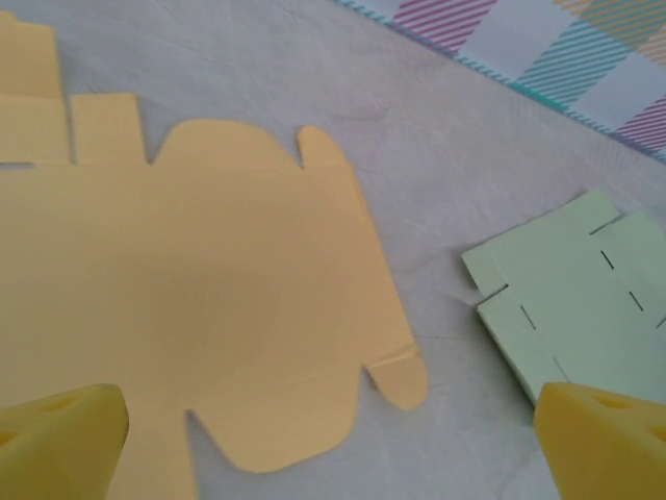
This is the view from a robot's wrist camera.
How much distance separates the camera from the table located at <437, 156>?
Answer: I'd estimate 35.8 centimeters.
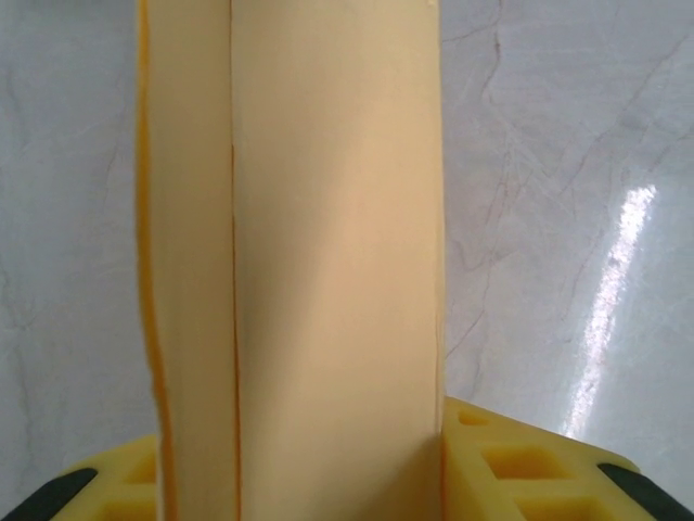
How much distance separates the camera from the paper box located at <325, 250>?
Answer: I'd estimate 6.3 centimeters.
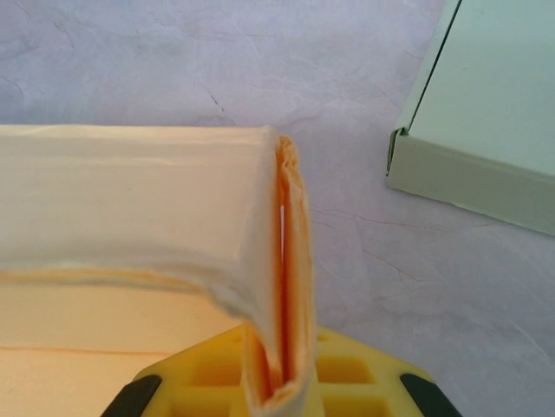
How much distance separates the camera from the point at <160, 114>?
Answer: I'd estimate 22.1 centimeters.
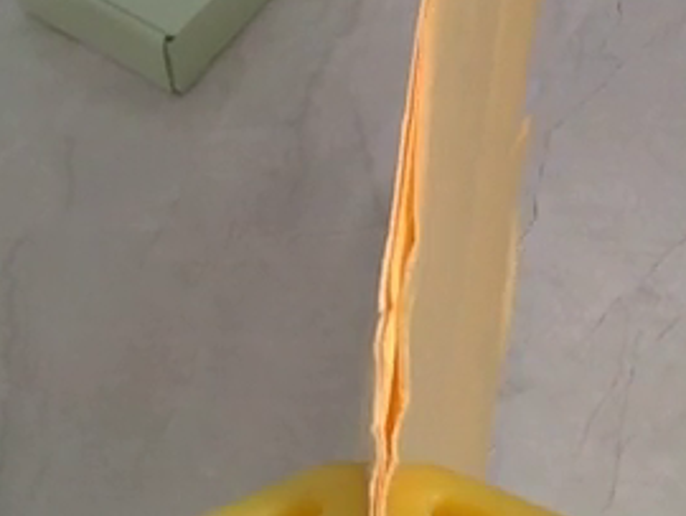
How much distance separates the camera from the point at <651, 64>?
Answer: I'd estimate 50.9 centimeters.
